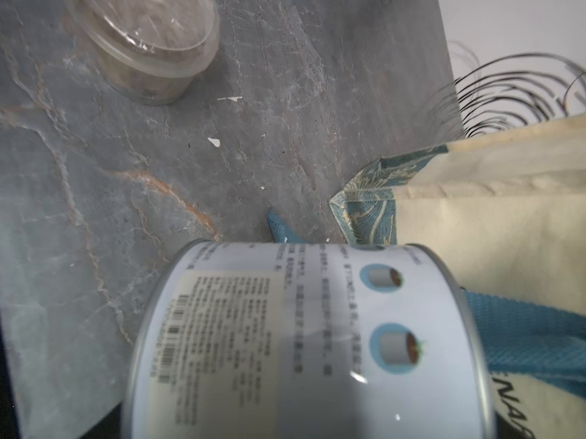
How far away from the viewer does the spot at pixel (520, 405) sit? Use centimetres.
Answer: 14.2 cm
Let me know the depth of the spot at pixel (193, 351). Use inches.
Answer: 2.3 in
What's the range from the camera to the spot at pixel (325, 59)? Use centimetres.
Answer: 30.6 cm
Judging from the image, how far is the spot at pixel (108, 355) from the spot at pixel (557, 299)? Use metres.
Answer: 0.269 m
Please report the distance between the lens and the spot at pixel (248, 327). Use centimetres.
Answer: 6.2 cm
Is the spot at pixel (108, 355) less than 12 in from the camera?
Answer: yes
